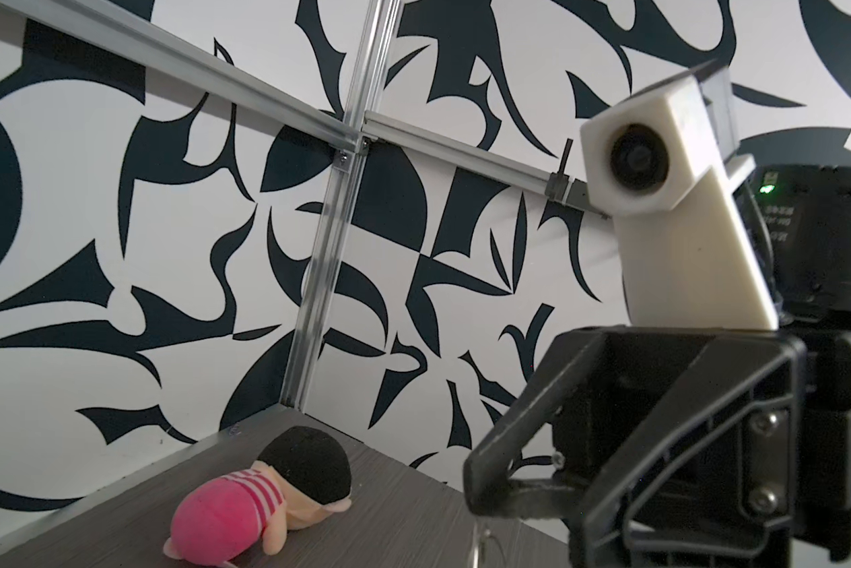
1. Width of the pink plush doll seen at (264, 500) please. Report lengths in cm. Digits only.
8.5
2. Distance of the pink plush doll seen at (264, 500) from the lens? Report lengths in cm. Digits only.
45.3
